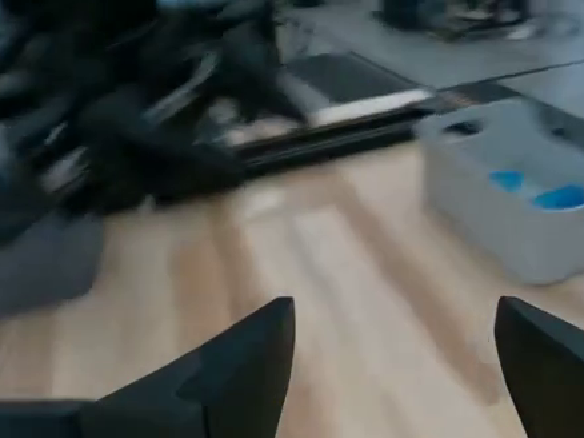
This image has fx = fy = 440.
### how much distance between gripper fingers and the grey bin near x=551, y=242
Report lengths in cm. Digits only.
25.3

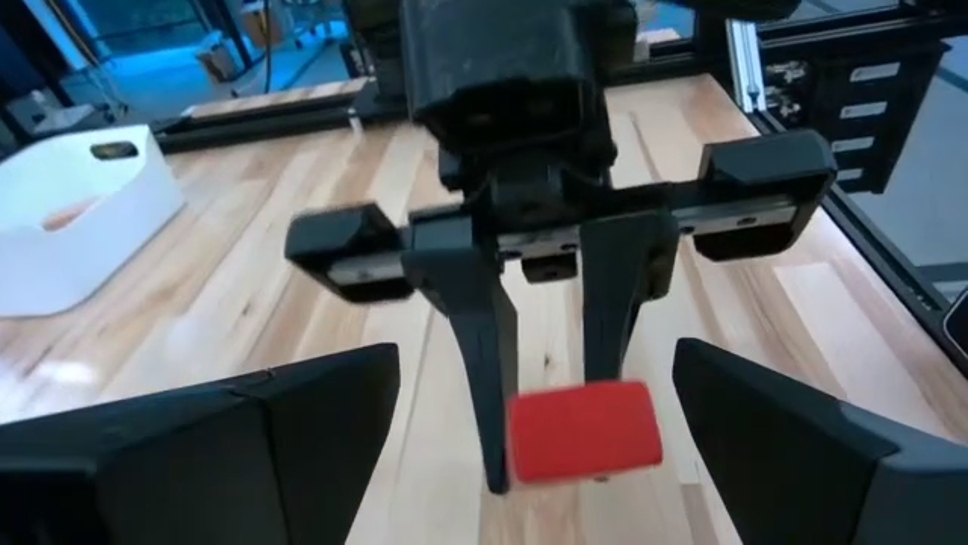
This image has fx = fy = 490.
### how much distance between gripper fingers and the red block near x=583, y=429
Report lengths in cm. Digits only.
2.8

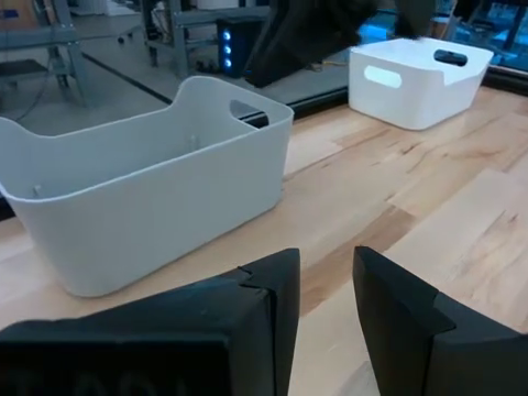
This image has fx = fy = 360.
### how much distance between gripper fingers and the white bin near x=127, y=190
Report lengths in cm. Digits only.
13.4

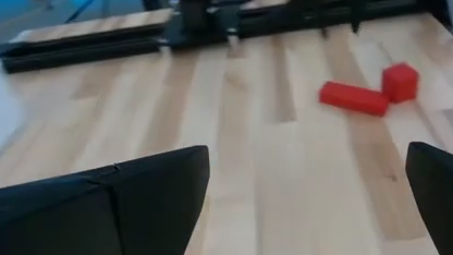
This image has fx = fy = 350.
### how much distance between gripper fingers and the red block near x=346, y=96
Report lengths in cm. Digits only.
28.4

